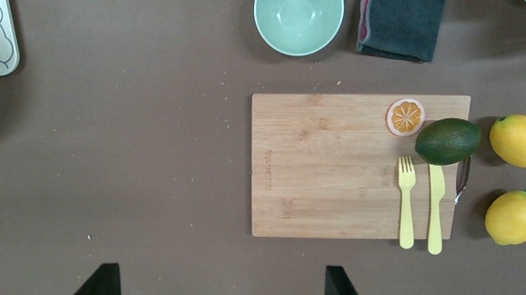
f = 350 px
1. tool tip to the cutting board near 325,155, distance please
approximately 40.7 cm
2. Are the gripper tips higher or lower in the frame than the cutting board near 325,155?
lower
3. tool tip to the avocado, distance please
approximately 42.5 cm
